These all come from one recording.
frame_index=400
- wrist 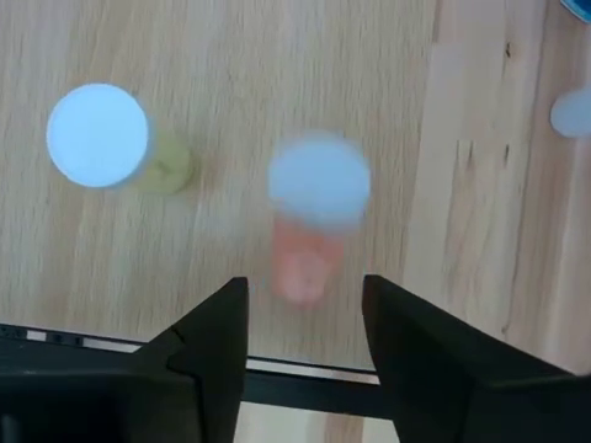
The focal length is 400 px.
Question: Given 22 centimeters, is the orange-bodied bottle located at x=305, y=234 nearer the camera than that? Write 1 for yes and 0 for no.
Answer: 1

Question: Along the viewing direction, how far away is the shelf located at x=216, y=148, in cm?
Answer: 15.8

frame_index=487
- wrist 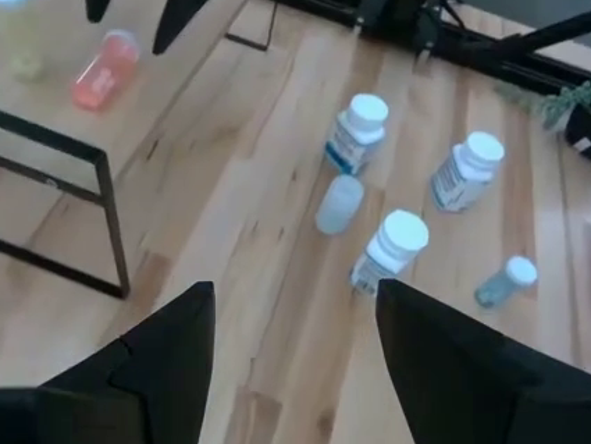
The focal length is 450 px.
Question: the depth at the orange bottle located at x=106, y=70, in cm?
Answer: 31.5

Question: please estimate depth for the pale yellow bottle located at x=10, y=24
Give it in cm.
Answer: 26.4

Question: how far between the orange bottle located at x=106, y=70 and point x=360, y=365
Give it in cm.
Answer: 31.7

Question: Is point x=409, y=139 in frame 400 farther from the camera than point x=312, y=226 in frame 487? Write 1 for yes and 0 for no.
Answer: 0

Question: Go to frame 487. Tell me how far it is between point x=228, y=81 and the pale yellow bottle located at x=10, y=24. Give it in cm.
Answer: 32.3

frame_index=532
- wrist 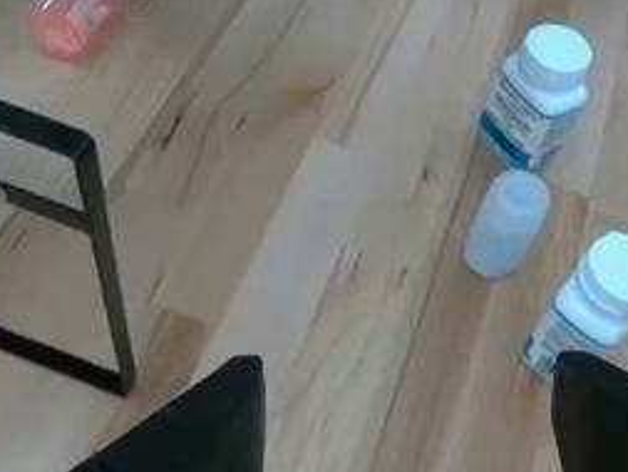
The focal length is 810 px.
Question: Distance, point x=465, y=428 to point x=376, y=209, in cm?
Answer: 14.1

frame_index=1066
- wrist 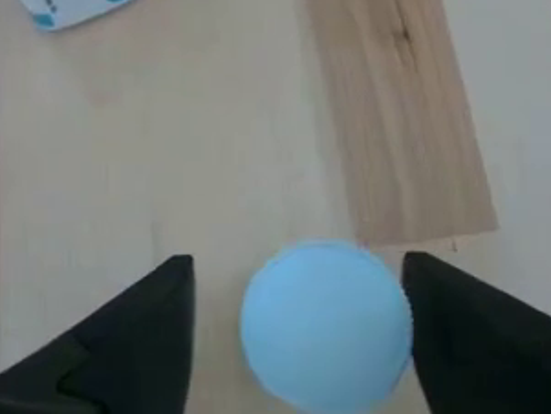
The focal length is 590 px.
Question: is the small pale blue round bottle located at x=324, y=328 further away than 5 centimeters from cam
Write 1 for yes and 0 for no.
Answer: 1

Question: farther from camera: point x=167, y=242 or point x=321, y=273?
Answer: point x=167, y=242

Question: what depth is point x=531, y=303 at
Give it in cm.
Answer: 15.4

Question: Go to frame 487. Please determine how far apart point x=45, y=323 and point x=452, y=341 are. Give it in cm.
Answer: 36.7

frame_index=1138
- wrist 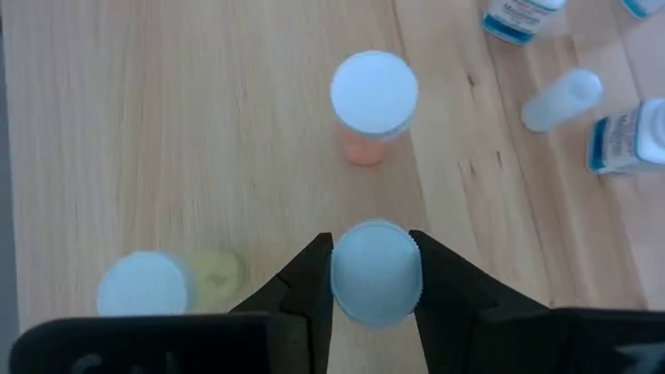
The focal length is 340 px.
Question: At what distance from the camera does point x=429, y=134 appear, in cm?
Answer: 31.1

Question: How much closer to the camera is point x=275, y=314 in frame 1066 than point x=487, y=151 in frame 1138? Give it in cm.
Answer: 21.7

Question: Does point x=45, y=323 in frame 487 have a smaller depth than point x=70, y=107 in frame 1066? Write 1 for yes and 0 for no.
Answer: 0

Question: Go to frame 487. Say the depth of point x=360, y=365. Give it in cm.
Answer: 40.1

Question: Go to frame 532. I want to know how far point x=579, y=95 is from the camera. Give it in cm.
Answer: 46.6

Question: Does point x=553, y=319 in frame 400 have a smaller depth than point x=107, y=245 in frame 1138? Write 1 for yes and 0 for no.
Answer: 0

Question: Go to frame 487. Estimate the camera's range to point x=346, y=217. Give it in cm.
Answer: 44.6

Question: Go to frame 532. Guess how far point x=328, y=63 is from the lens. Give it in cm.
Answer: 54.9

